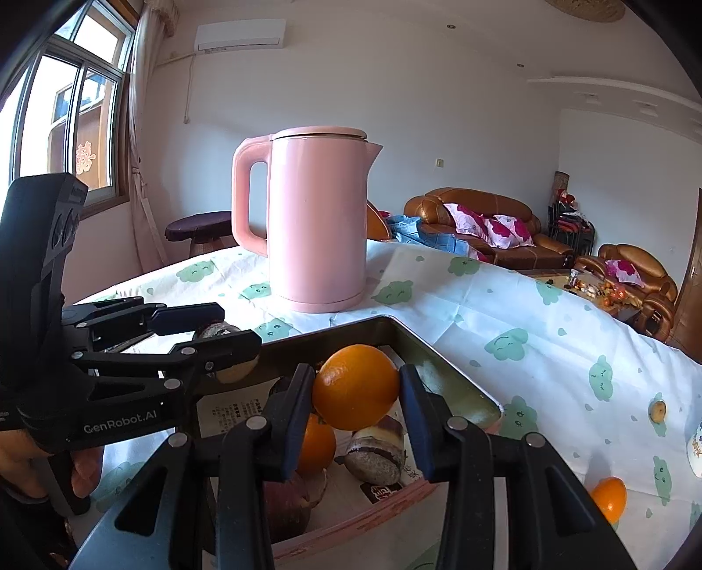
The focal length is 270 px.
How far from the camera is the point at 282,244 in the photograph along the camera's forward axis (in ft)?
1.05

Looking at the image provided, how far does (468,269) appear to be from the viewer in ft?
1.20

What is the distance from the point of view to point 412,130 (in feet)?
7.51

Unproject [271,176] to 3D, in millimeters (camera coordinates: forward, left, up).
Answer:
(298, 103, 156)

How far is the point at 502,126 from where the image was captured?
2.51m

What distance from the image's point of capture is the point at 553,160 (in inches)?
117.09

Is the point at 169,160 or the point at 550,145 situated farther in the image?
the point at 550,145

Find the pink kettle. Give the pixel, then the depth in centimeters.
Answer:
(320, 219), 29.6 centimeters

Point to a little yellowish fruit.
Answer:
[657, 410]

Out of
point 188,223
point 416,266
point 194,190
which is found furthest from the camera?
point 194,190

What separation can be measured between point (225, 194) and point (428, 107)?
2211 millimetres

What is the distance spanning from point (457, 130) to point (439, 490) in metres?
3.25

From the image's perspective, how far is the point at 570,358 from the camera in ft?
0.83

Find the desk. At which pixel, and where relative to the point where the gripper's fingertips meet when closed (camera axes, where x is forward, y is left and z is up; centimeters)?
(505, 307), offset (19.0, -20.1, 3.0)

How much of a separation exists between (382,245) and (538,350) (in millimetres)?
291

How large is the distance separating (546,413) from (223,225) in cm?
198.6

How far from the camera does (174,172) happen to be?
1.75m

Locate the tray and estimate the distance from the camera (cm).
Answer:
(443, 377), 20.4 cm

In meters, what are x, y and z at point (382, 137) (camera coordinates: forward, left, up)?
(2.249, -0.272, 1.588)

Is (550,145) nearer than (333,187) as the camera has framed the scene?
No

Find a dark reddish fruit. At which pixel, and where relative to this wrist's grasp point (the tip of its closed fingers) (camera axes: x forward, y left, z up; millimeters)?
(284, 504), offset (-32, 34, -58)

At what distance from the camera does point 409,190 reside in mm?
2581
